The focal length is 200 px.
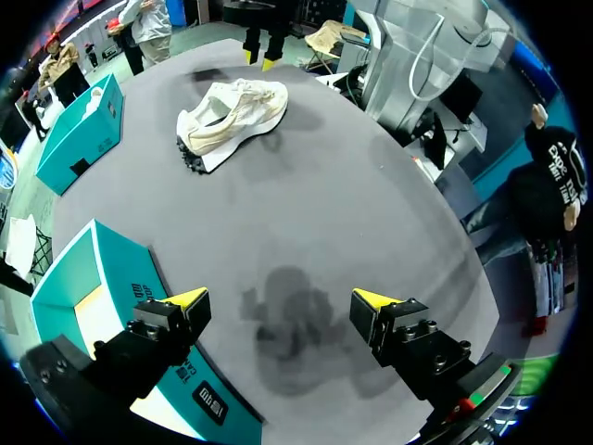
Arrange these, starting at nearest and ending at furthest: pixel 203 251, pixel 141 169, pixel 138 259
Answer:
pixel 138 259 < pixel 203 251 < pixel 141 169

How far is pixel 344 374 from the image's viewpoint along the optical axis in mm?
236

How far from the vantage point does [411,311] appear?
0.065 metres

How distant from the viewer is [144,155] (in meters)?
0.350

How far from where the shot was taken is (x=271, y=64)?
263 mm

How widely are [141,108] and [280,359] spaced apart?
75.8cm

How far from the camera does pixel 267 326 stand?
0.259 m

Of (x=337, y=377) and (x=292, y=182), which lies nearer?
(x=337, y=377)

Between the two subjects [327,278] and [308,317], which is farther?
[327,278]

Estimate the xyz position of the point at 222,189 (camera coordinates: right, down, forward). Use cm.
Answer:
(-11.9, -5.8, 33.3)

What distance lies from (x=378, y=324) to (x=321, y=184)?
0.997 feet

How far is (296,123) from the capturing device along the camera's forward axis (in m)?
0.410

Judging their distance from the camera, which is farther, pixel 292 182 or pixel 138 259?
pixel 292 182

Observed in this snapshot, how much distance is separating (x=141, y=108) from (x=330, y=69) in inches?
84.66

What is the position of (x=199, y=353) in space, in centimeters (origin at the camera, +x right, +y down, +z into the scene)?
(-13.6, 19.9, 22.4)

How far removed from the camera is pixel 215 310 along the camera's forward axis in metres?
0.260

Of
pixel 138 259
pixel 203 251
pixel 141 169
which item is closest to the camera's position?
pixel 138 259

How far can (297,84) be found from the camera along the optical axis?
0.481 metres

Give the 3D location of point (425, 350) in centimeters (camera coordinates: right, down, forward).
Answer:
(4.8, 4.6, 4.5)

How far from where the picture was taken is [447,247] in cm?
33.2

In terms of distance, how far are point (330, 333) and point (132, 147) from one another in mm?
600

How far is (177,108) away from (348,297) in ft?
2.010

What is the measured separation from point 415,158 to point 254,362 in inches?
35.61
